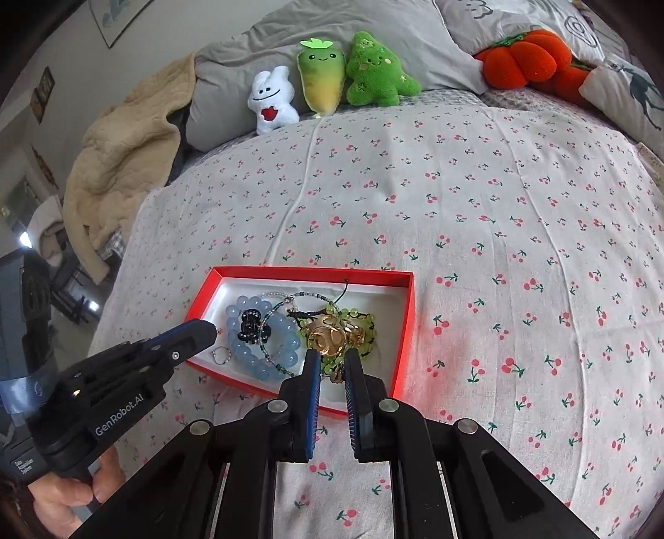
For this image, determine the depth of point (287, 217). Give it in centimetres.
30.4 centimeters

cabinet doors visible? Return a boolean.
false

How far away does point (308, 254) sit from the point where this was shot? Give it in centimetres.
26.3 centimeters

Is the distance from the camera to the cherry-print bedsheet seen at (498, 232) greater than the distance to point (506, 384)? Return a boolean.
true

